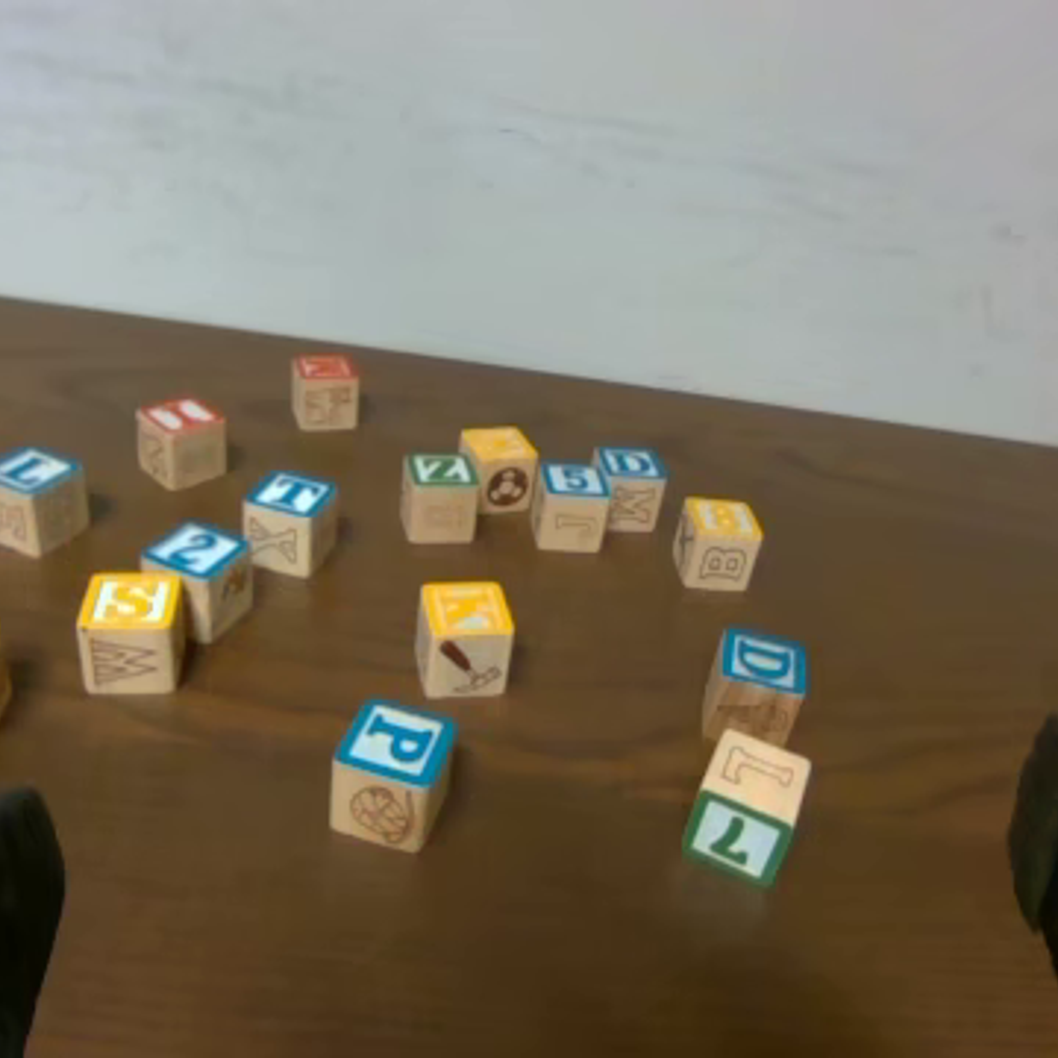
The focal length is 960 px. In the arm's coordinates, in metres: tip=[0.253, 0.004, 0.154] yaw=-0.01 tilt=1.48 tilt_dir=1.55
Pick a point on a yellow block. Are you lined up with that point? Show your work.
Yellow block: at (465, 606)
Where the gripper would land, going straight down: below the image
Gap right in the image ≈ -0.011 m
Gap up in the image ≈ 0.219 m
Image right, in the arm's axes = (cos(yaw), sin(yaw)) = (cos(-0.01), sin(-0.01)) = (1.000, -0.010)
Image up, in the arm's axes = (-sin(yaw), cos(yaw)) = (0.010, 1.000)
Move = gap right × image right + gap up × image up = -0.011 × (1.000, -0.010) + 0.219 × (0.010, 1.000) = (-0.009, 0.219) m
New position = tip + move = (0.253, 0.004) + (-0.009, 0.219) = (0.244, 0.223) m
Distance to move = √((-0.009)² + 0.219²) = 0.219 m
Lined up (within 0.02 m)? 0.219 ≥ 0.02, so no
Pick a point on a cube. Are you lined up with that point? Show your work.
Cube: at (401, 739)
Where the gripper would land, going straight down: below the image
Gap right in the image ≈ -0.026 m
Gap up in the image ≈ 0.152 m
Image right, in the arm's axes = (cos(yaw), sin(yaw)) = (cos(-0.01), sin(-0.01)) = (1.000, -0.010)
Image up, in the arm's axes = (-sin(yaw), cos(yaw)) = (0.010, 1.000)
Move = gap right × image right + gap up × image up = -0.026 × (1.000, -0.010) + 0.152 × (0.010, 1.000) = (-0.024, 0.152) m
New position = tip + move = (0.253, 0.004) + (-0.024, 0.152) = (0.229, 0.156) m
Distance to move = √((-0.024)² + 0.152²) = 0.154 m
Lined up (within 0.02 m)? 0.154 ≥ 0.02, so no
